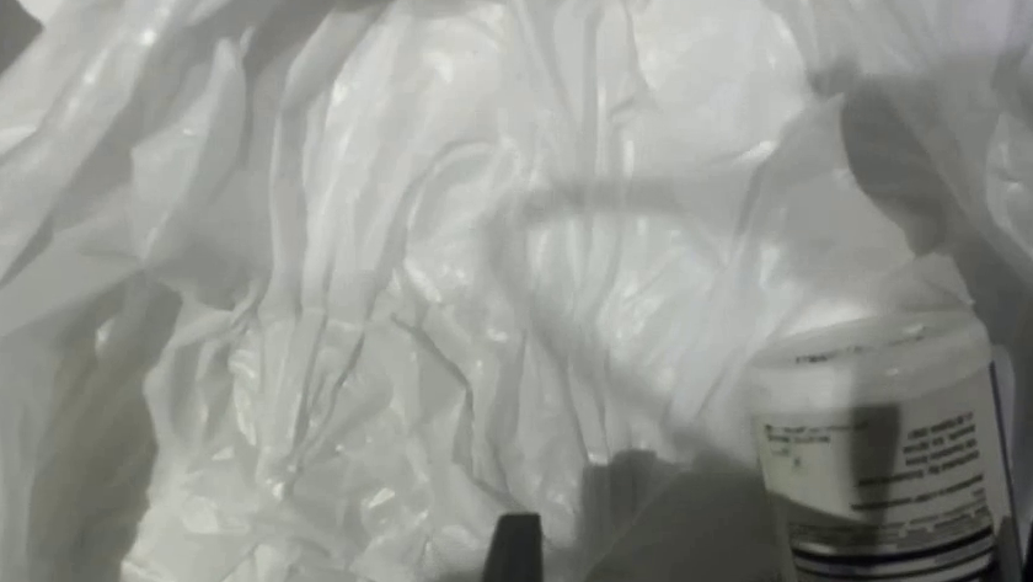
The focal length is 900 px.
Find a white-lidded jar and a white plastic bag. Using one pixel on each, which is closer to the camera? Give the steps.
White-lidded jar: at (872, 390), depth ≈ 15.3 cm
White plastic bag: at (325, 279), depth ≈ 19.3 cm
Compare the depths: 15.3 < 19.3
Closer: white-lidded jar
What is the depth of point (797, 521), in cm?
16.7
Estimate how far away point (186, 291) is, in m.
0.182
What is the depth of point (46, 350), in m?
0.171
